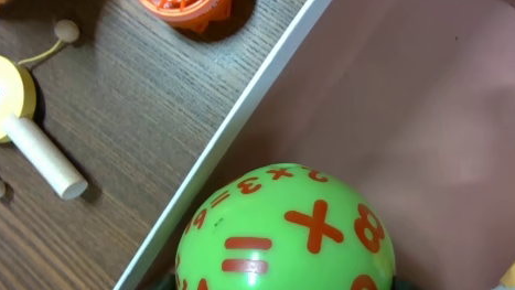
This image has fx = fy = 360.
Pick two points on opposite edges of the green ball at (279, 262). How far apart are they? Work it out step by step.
True size ≈ 5.5 cm
Edges: (176, 262), (394, 262)
Size in pixels = 394 - 176 = 218 px
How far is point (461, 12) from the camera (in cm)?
17.0
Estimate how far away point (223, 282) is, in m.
0.08
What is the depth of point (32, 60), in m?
0.21
